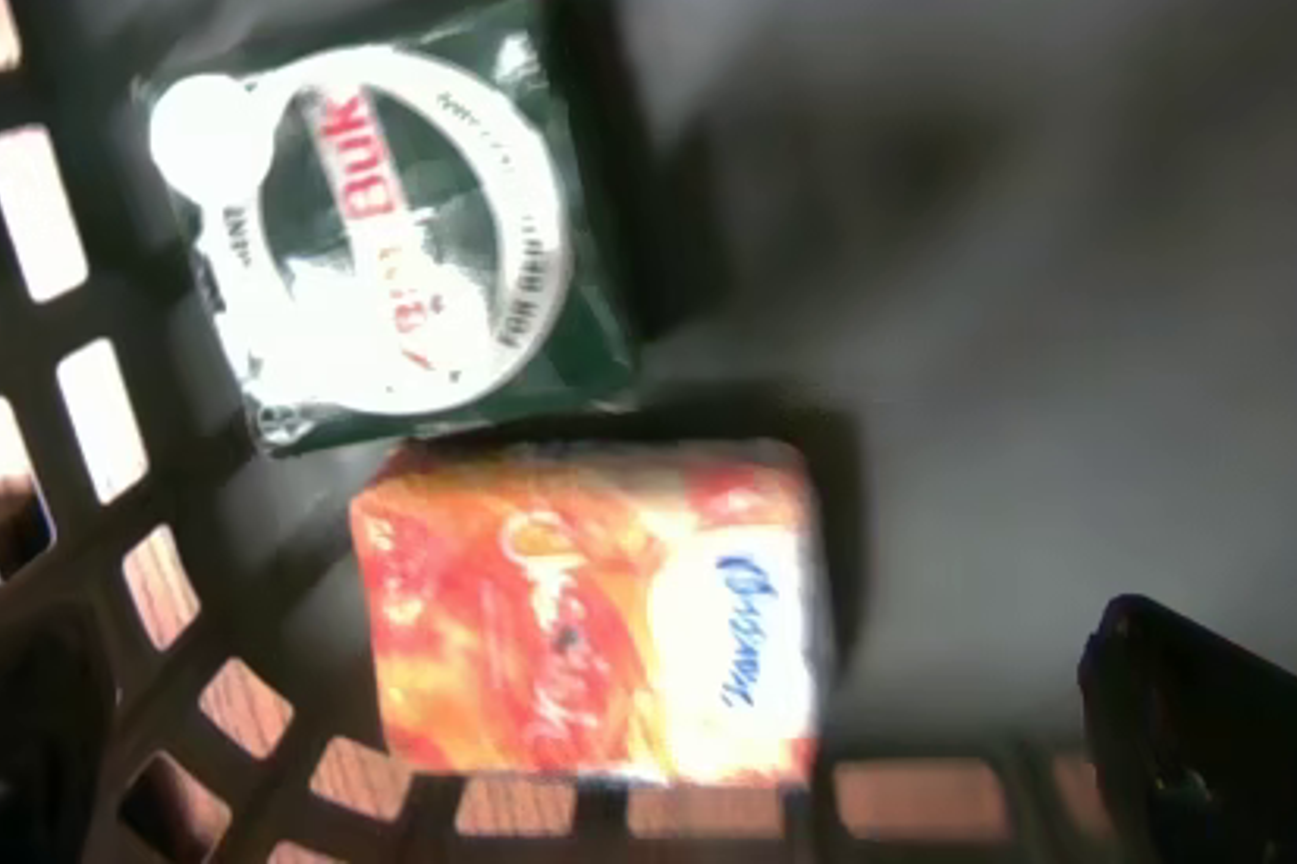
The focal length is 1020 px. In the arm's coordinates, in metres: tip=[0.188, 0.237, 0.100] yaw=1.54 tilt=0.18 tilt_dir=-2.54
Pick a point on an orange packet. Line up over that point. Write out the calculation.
Orange packet: pixel (595, 607)
Going straight down, the gripper lands at: (625, 388)
Error right in the picture ≈ -0.004 m
Error up in the picture ≈ -0.035 m
Picture right, in the arm's axes = (cos(yaw), sin(yaw)) = (cos(1.54), sin(1.54)) = (0.031, 1.000)
Picture up, in the arm's axes = (-sin(yaw), cos(yaw)) = (-1.000, 0.031)
Move = error right × picture right + error up × picture up = -0.004 × (0.031, 1.000) + (-0.035) × (-1.000, 0.031) = (0.035, -0.005) m
New position = tip + move = (0.188, 0.237) + (0.035, -0.005) = (0.223, 0.232) m
Length of the move = √(0.035² + (-0.005)²) = 0.035 m
Already lined up (within 0.02 m)? 0.035 ≥ 0.02, so no
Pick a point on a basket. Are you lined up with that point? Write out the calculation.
Basket: pixel (1144, 108)
Going straight down, the gripper lands at: (625, 388)
Error right in the picture ≈ 0.076 m
Error up in the picture ≈ 0.043 m
Picture right, in the arm's axes = (cos(yaw), sin(yaw)) = (cos(1.54), sin(1.54)) = (0.031, 1.000)
Picture up, in the arm's axes = (-sin(yaw), cos(yaw)) = (-1.000, 0.031)
Move = error right × picture right + error up × picture up = 0.076 × (0.031, 1.000) + 0.043 × (-1.000, 0.031) = (-0.041, 0.077) m
New position = tip + move = (0.188, 0.237) + (-0.041, 0.077) = (0.147, 0.314) m
Length of the move = √((-0.041)² + 0.077²) = 0.087 m
Lined up (within 0.02 m)? 0.087 ≥ 0.02, so no
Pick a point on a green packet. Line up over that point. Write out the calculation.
Green packet: pixel (412, 208)
Going straight down, the gripper lands at: (625, 388)
Error right in the picture ≈ -0.032 m
Error up in the picture ≈ 0.028 m
Picture right, in the arm's axes = (cos(yaw), sin(yaw)) = (cos(1.54), sin(1.54)) = (0.031, 1.000)
Picture up, in the arm's axes = (-sin(yaw), cos(yaw)) = (-1.000, 0.031)
Move = error right × picture right + error up × picture up = -0.032 × (0.031, 1.000) + 0.028 × (-1.000, 0.031) = (-0.029, -0.031) m
New position = tip + move = (0.188, 0.237) + (-0.029, -0.031) = (0.159, 0.206) m
Length of the move = √((-0.029)² + (-0.031)²) = 0.042 m
Already lined up (within 0.02 m)? 0.042 ≥ 0.02, so no
